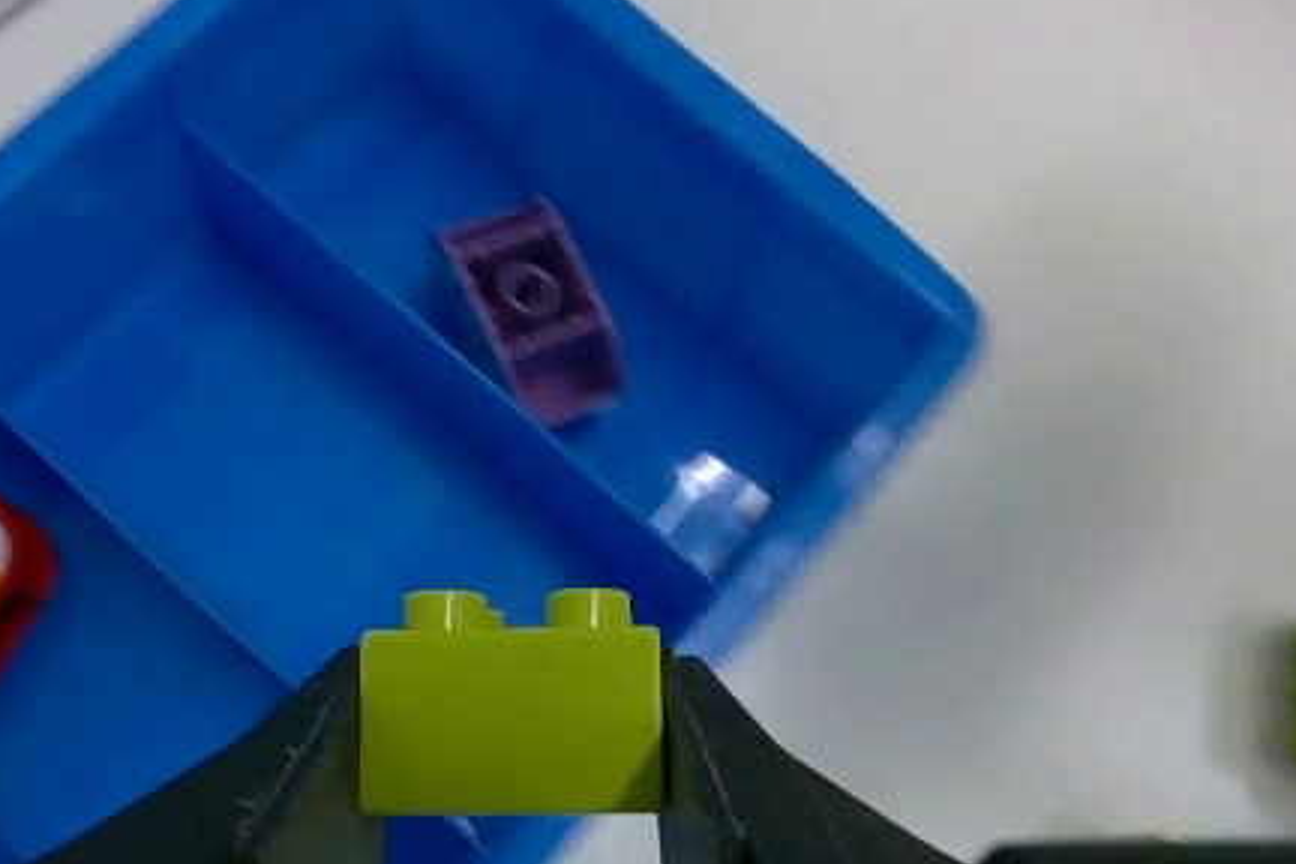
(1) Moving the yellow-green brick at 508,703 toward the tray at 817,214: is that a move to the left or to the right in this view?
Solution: right
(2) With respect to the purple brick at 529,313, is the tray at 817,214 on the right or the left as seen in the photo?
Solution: right
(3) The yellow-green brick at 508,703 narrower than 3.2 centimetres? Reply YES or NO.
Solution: YES
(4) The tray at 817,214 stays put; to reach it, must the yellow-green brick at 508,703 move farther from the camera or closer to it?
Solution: farther
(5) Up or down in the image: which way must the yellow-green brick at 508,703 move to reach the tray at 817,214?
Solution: up
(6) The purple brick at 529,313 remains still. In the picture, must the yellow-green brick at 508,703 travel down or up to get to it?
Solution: up
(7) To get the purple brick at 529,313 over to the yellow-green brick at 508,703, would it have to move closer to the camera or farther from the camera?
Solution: closer
